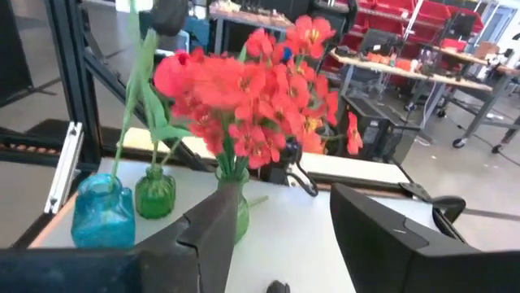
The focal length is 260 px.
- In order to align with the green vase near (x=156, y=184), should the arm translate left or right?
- left
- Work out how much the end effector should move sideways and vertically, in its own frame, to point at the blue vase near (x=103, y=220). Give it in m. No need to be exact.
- 0.20 meters to the left / 0.14 meters down
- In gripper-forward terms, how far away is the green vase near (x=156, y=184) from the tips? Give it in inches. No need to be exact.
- 11 inches
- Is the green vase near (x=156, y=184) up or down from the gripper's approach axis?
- down
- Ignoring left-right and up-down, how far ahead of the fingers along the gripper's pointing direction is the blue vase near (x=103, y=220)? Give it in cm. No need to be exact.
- 16 centimeters
